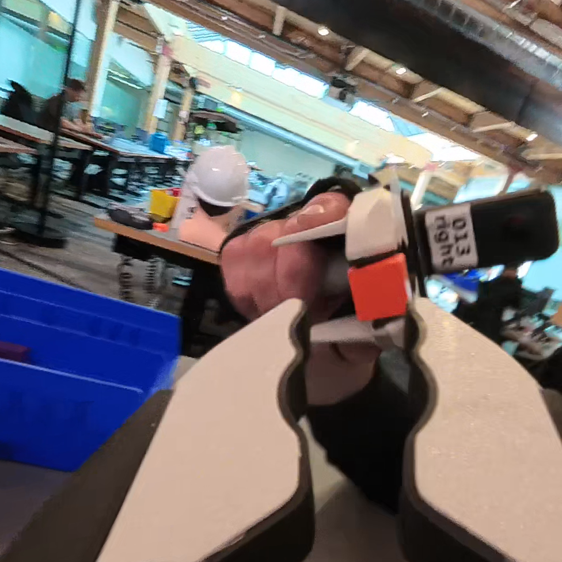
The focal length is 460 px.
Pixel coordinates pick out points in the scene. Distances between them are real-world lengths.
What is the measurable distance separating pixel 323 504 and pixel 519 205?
0.364m

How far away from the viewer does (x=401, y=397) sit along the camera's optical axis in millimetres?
433

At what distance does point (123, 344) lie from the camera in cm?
61.3

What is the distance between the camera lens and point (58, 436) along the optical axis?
1.396ft

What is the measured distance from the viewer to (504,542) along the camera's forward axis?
5.5cm

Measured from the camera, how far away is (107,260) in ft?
13.957

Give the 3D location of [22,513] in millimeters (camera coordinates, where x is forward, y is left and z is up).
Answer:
(379, 196, -187)

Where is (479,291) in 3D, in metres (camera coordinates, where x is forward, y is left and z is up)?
(3.173, -1.462, -0.100)

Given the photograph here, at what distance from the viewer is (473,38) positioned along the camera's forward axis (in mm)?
3714

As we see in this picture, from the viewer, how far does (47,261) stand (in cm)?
375.8

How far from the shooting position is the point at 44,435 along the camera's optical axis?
42.5 centimetres

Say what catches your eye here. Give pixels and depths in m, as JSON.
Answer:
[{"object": "blue box", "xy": [4, 364], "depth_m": 0.401}]
